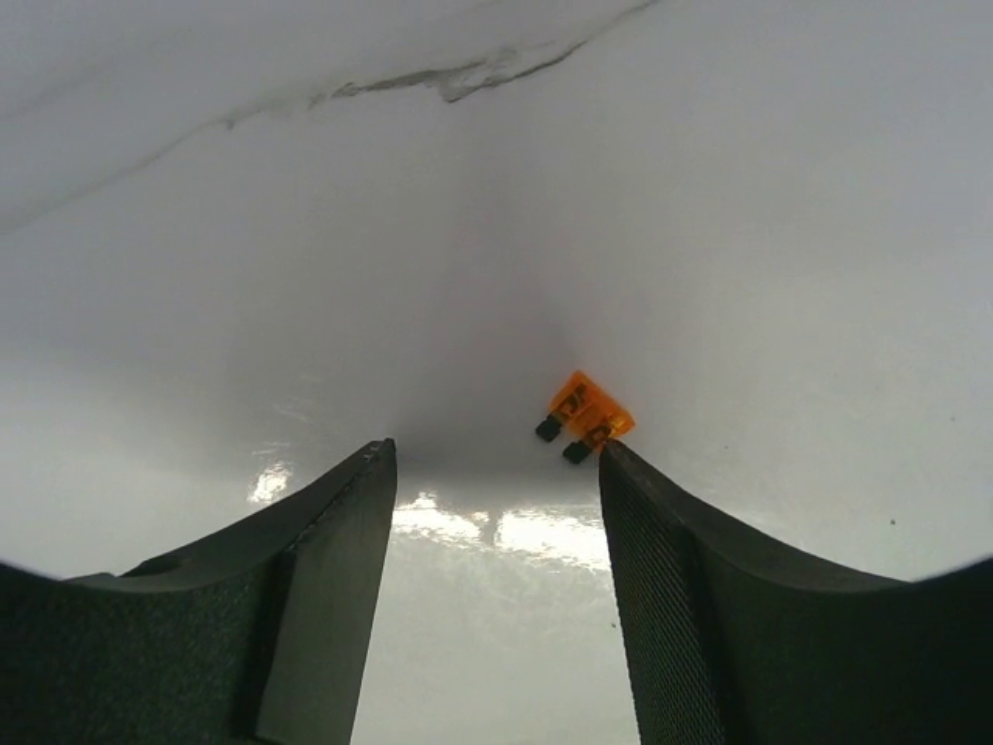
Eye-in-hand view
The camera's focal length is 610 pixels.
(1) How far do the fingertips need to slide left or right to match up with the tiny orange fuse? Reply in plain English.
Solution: My estimate is 2.7 centimeters to the right.
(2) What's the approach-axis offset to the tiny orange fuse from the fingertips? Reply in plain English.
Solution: Roughly 0.8 centimeters.
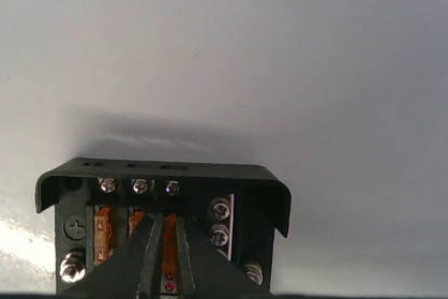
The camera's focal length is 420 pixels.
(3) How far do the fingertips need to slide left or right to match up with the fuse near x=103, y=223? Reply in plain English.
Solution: My estimate is 2.2 centimeters to the left.
